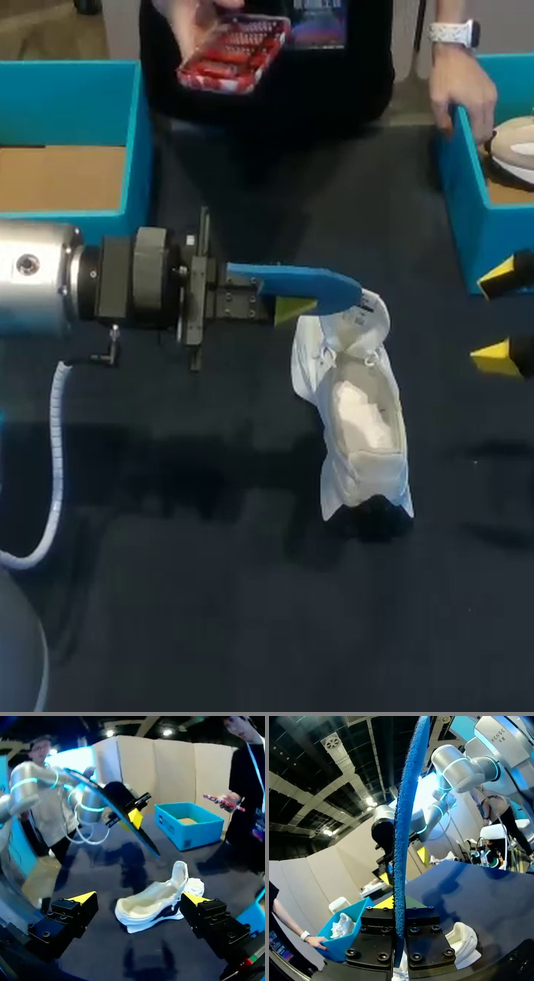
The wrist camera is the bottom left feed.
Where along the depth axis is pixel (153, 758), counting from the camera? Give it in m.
approximately 1.611 m
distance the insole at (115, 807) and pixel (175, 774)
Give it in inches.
approximately 88.7 in
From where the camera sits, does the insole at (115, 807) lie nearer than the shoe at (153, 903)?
yes
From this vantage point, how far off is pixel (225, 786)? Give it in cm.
approximately 137.7 cm
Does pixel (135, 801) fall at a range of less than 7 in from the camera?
no
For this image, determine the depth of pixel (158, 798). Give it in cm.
approximately 204.9 cm
